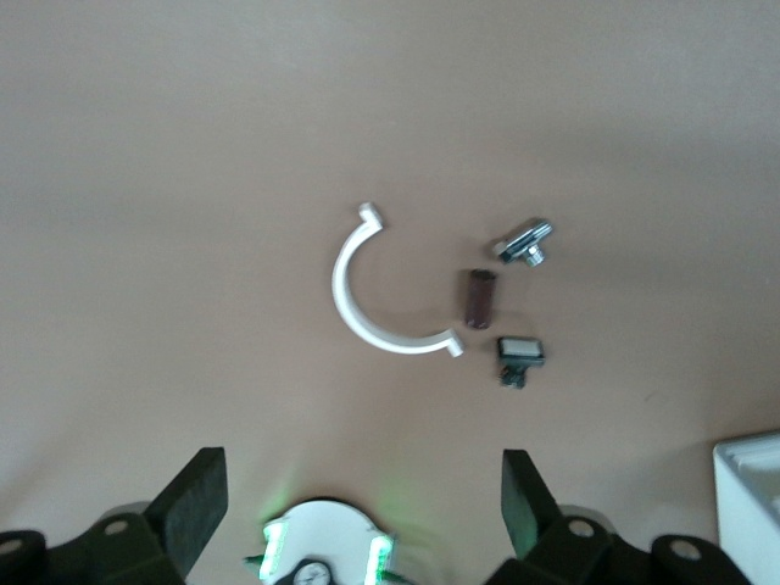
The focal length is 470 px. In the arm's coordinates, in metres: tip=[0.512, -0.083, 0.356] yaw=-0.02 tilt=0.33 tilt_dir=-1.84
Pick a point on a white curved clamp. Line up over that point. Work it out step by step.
White curved clamp: at (399, 344)
Going straight down, the gripper lands at: (412, 218)
Error right in the image ≈ -0.016 m
Error up in the image ≈ -0.145 m
Image right, in the arm's axes = (cos(yaw), sin(yaw)) = (cos(-0.02), sin(-0.02)) = (1.000, -0.020)
Image up, in the arm's axes = (-sin(yaw), cos(yaw)) = (0.020, 1.000)
Move = error right · image right + error up · image up = -0.016 · (1.000, -0.020) + (-0.145) · (0.020, 1.000) = (-0.019, -0.145) m
Target = tip + move = (0.512, -0.083) + (-0.019, -0.145) = (0.493, -0.228) m
Length of the move = √((-0.019)² + (-0.145)²) = 0.146 m
Already lined up (within 0.02 m)? 0.146 ≥ 0.02, so no
